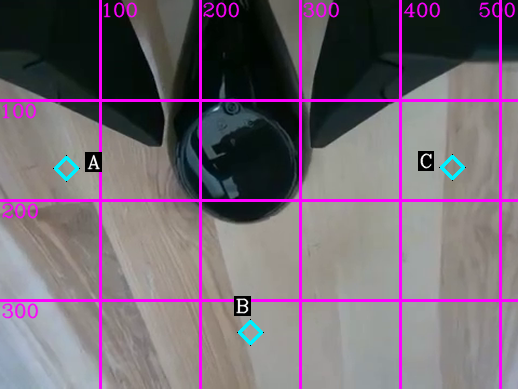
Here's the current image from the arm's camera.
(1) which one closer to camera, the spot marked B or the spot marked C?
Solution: the spot marked C
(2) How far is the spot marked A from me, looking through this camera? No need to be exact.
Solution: 0.13 m
